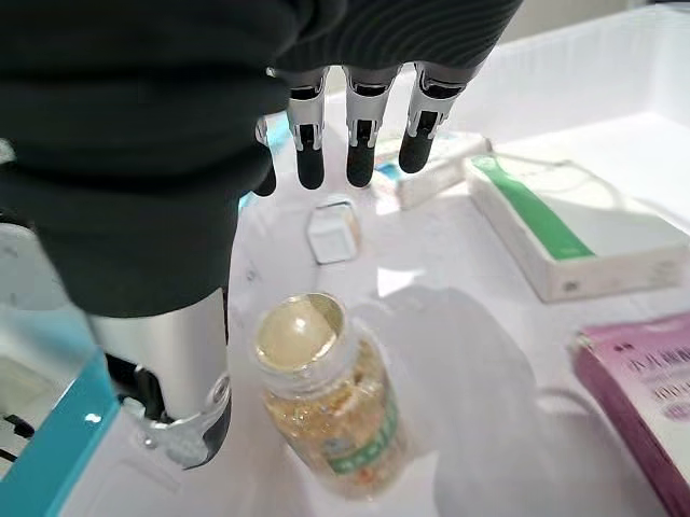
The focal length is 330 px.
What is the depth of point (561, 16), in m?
0.52
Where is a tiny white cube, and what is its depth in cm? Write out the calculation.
Pixel: (331, 232)
Edges: (306, 234), (358, 226)
Span in pixels = √((358 − 306)² + (234 − 226)²) = 53 px
Actual span ≈ 5.4 cm
Distance from the camera = focal length × actual span / span in pixels = 330 × 5.4 / 53 = 33.6 cm
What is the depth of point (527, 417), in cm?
17.8
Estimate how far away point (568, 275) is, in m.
0.21
